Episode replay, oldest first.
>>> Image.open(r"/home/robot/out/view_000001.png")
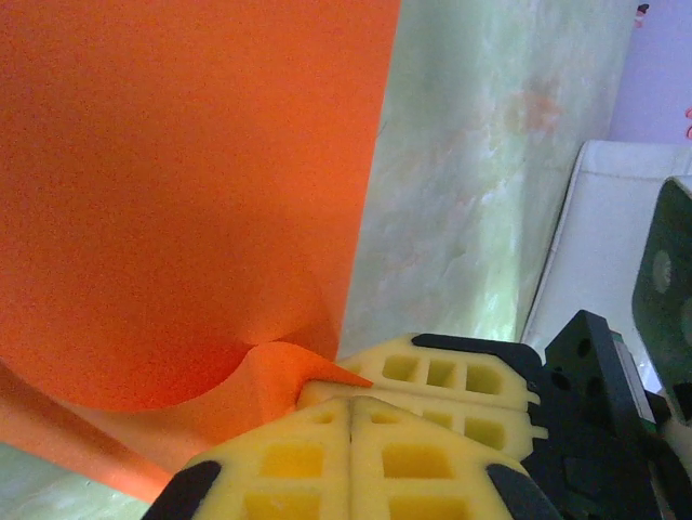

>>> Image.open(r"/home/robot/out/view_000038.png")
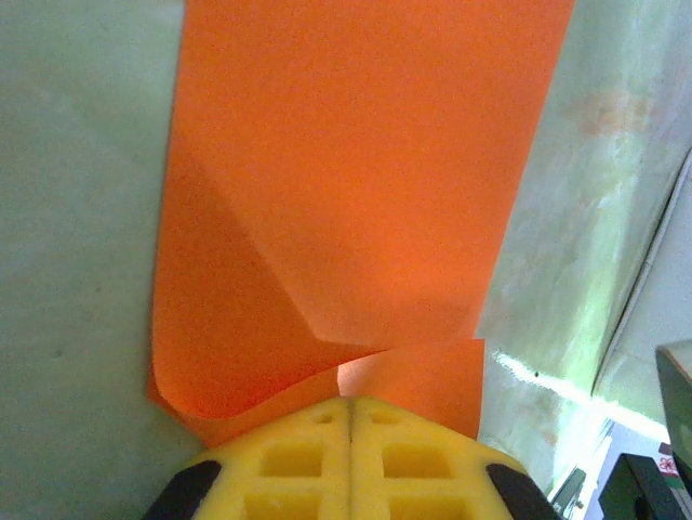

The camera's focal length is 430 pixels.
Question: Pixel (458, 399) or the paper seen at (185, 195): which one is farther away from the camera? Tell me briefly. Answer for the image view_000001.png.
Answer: Probably pixel (458, 399).

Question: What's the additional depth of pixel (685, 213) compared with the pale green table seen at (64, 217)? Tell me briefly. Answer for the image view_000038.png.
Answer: Pixel (685, 213) is 29.9 centimetres farther back.

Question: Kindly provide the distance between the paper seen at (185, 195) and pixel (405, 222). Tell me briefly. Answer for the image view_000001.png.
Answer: Looks like 9.4 centimetres.

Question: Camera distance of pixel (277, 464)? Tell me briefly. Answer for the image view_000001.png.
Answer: 7.2 centimetres from the camera.

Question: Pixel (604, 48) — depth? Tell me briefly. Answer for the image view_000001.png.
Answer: I'd estimate 38.7 centimetres.

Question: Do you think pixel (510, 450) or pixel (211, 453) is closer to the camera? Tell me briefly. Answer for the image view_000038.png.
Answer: It's pixel (211, 453).

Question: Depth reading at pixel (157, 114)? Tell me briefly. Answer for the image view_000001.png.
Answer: It's roughly 7.8 centimetres from the lens.

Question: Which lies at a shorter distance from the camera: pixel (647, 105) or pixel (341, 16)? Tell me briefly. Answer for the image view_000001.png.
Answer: That would be pixel (341, 16).

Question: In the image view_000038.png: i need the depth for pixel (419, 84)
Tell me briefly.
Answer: That's 8.1 centimetres.

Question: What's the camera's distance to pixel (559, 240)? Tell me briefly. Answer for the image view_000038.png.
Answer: The camera is 17.2 centimetres from pixel (559, 240).

